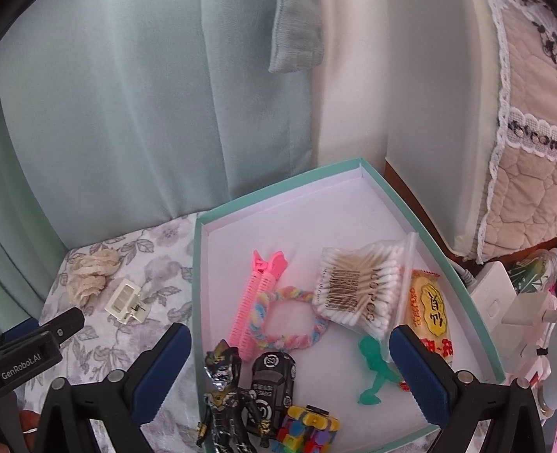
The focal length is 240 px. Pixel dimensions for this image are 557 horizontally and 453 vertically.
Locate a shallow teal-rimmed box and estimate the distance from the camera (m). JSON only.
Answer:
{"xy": [342, 207], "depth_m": 0.275}

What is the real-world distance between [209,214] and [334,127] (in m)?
0.215

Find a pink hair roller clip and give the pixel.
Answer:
(250, 299)

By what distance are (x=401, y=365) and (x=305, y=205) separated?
23.3 cm

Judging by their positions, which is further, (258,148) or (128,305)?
(258,148)

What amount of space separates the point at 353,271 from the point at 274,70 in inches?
7.56

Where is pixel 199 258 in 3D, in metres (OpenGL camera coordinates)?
(-0.092, -0.035, -0.265)

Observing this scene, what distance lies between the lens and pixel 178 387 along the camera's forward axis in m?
0.177

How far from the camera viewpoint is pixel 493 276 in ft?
0.566

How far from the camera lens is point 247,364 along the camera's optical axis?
0.596 feet

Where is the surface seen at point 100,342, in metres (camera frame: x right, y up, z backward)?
(-0.236, -0.140, -0.221)

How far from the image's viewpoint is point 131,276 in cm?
30.2

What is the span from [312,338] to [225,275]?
12.4 centimetres

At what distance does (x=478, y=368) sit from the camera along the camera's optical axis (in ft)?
0.377

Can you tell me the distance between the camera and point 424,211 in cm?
24.1

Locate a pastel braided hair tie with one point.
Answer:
(291, 323)

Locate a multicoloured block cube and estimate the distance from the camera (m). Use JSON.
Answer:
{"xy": [312, 432], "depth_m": 0.109}

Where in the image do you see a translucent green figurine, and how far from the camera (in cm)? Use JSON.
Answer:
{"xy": [376, 367], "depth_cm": 14.0}

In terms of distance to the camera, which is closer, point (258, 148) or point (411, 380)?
point (411, 380)

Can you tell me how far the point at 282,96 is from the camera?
0.861ft

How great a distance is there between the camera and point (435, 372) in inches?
2.24

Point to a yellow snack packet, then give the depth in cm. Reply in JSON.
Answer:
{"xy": [432, 315], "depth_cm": 13.9}
